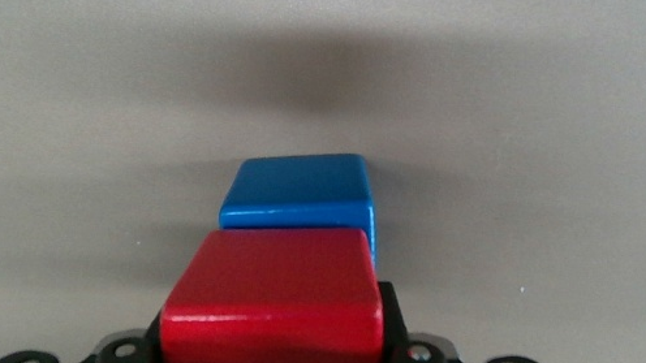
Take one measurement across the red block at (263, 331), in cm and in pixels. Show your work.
Physical span ~ 5.1 cm
Opposite edges: (160, 331), (382, 331)
Apparent span = 382 - 160 = 222 px
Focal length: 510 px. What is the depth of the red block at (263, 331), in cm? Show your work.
Distance from the camera = focal length * physical span / apparent span = 510 * 5.1 / 222 = 11.7 cm
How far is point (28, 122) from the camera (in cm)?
20.2
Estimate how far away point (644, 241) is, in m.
0.22
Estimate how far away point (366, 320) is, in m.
0.12
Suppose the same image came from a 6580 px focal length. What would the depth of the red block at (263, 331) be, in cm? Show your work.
Distance from the camera = focal length * physical span / apparent span = 6580 * 5.1 / 222 = 151.2 cm
